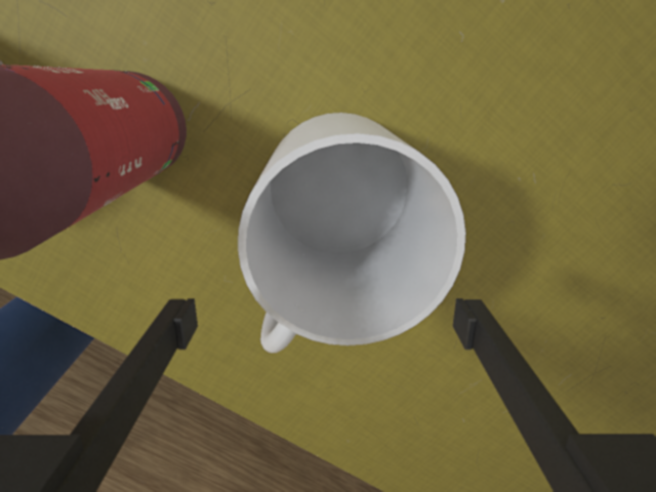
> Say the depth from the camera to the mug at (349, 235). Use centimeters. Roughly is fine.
Roughly 26 cm.
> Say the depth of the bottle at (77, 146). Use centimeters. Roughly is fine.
Roughly 13 cm.
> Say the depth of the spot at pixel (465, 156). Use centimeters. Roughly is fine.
Roughly 25 cm.
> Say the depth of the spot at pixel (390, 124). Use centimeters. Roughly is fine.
Roughly 24 cm.
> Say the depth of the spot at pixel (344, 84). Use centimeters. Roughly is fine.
Roughly 23 cm.
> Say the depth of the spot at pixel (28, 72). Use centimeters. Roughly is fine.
Roughly 13 cm.
